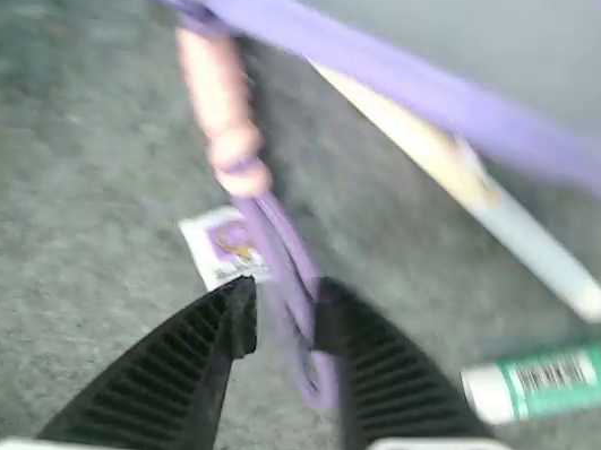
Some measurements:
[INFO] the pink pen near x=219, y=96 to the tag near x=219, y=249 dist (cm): 5.5
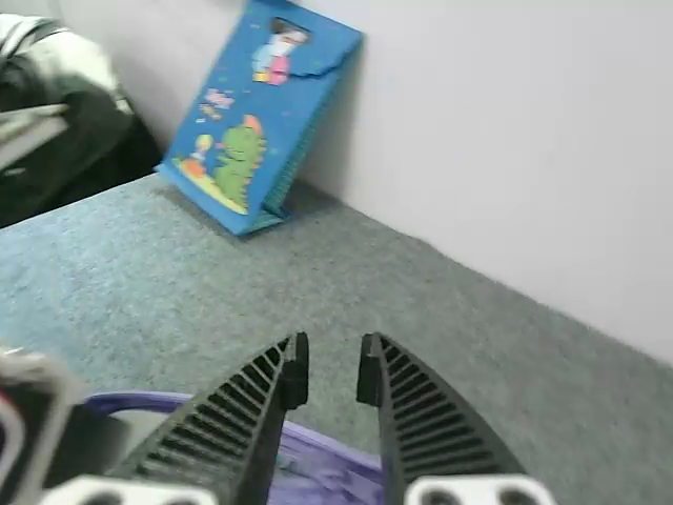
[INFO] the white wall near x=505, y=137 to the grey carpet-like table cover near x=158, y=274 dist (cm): 38.4
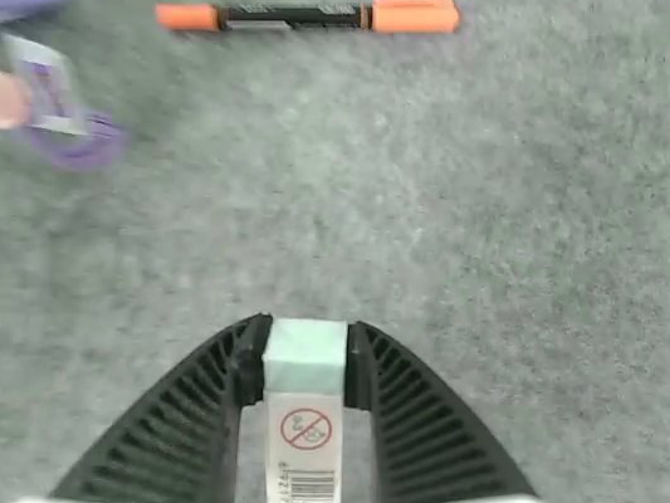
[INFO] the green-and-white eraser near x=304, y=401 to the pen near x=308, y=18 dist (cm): 20.3
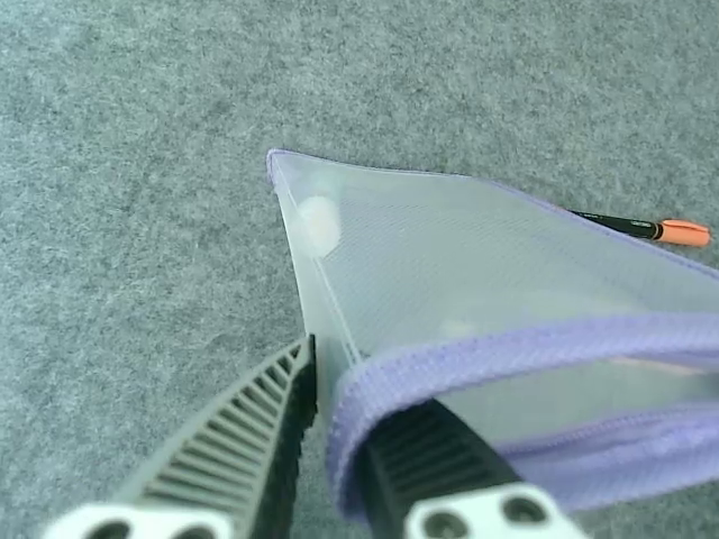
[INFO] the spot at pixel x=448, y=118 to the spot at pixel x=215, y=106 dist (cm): 13.8
